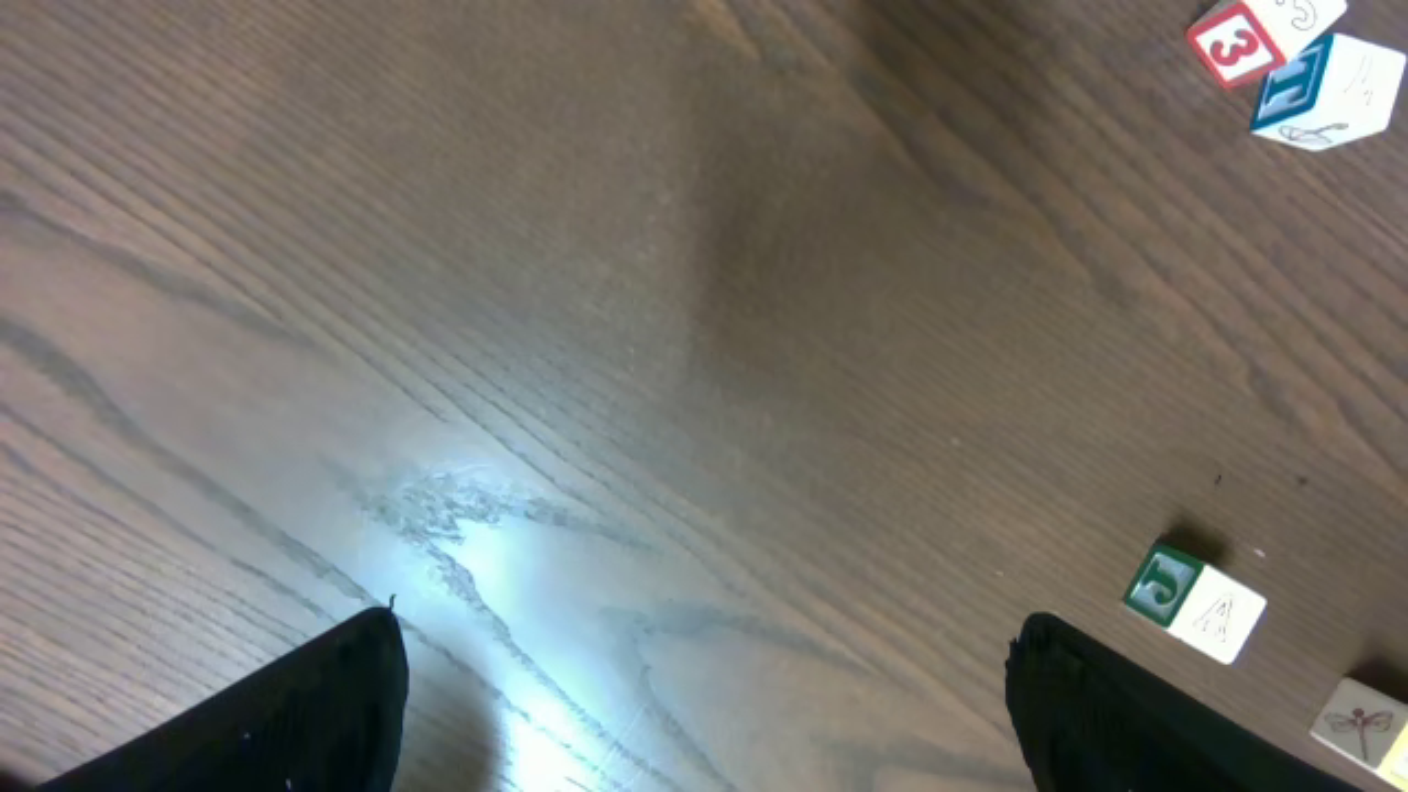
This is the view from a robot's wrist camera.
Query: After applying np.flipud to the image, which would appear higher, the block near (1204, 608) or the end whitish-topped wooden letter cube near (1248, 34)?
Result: the block
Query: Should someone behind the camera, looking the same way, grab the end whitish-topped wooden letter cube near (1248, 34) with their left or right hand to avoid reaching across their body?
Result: right
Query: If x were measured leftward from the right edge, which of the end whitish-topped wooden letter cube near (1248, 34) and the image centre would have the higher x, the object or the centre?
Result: the centre
